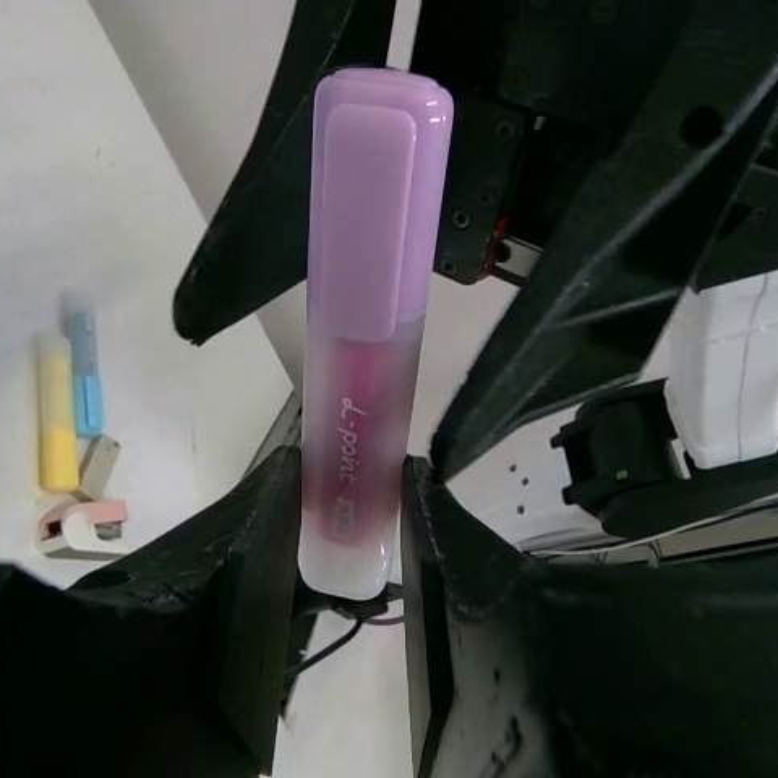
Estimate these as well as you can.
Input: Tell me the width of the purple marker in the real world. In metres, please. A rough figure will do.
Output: 0.02 meters
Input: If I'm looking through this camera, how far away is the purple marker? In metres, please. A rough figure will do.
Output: 0.12 meters
